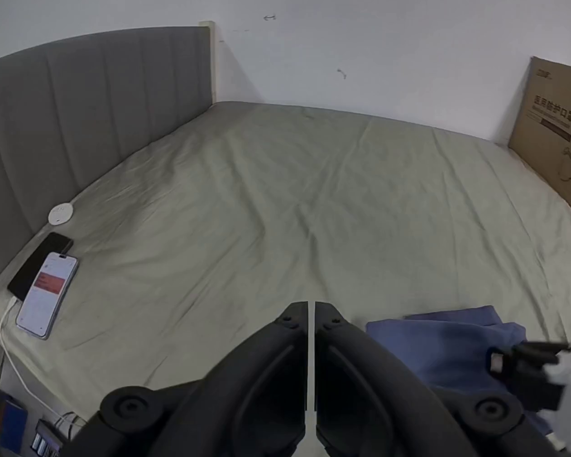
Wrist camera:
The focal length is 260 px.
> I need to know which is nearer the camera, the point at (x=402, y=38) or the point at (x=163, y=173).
the point at (x=163, y=173)
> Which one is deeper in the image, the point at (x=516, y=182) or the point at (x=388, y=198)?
the point at (x=516, y=182)
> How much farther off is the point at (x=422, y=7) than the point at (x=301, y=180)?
roughly 12.1 centimetres
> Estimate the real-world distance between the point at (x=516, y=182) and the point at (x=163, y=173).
roughly 105.6 centimetres
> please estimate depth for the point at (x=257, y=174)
roughly 56.2 centimetres
